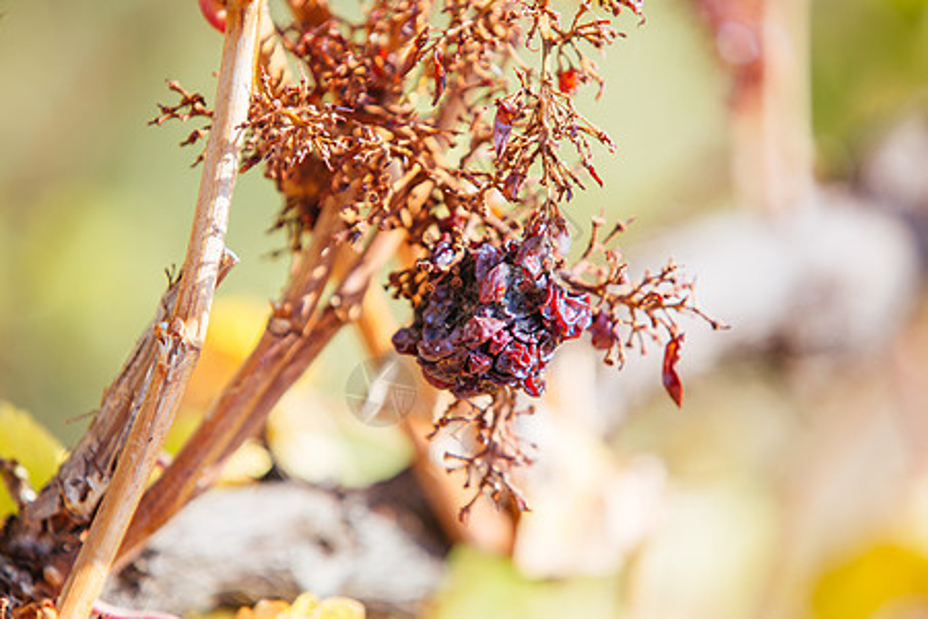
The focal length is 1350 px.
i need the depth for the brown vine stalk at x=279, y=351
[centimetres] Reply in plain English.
Relative to the camera, the brown vine stalk at x=279, y=351 sits at a depth of 35.9 cm.
